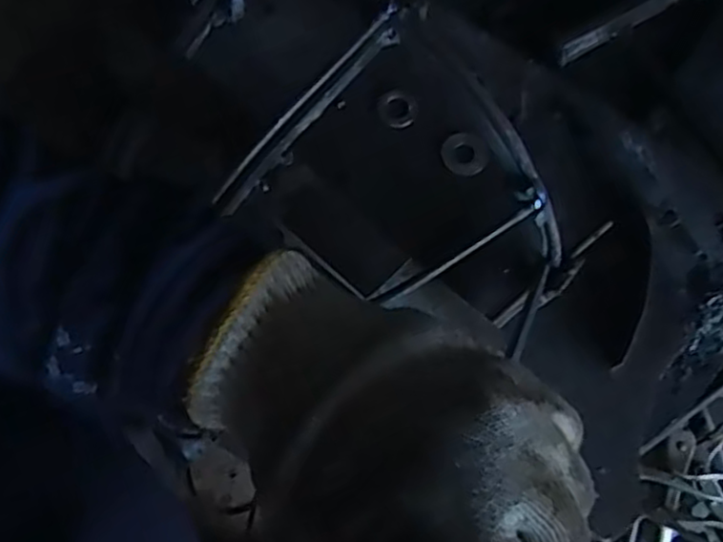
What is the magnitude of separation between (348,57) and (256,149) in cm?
5.7

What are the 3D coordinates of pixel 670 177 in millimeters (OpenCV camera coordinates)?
(183, -55, 439)

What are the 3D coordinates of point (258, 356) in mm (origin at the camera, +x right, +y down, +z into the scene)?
(-34, 28, 241)

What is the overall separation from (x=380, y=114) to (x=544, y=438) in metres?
0.267

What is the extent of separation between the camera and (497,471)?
0.206 m

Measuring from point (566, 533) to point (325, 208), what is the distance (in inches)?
6.76

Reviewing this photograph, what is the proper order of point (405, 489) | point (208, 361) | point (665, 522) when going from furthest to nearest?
point (665, 522) → point (208, 361) → point (405, 489)

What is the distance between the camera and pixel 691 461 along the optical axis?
0.667 m

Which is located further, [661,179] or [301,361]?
[661,179]

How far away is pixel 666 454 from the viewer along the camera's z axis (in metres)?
0.668

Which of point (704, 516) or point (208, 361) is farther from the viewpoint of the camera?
point (704, 516)

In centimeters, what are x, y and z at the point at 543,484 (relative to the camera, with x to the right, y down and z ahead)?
(5.2, 6.1, 21.2)

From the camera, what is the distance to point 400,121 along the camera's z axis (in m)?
0.441

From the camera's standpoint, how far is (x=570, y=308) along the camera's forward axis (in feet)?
1.368

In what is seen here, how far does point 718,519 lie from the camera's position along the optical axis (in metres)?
0.650

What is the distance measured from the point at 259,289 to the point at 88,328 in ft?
0.182

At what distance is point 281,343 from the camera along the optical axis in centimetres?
24.2

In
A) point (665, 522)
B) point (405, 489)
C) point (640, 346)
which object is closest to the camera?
point (405, 489)

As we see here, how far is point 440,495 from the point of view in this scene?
20.0cm

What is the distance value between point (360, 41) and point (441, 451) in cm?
18.6

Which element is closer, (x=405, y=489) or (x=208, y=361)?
(x=405, y=489)

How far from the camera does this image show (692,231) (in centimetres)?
42.5

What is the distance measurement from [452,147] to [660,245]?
13.2 centimetres
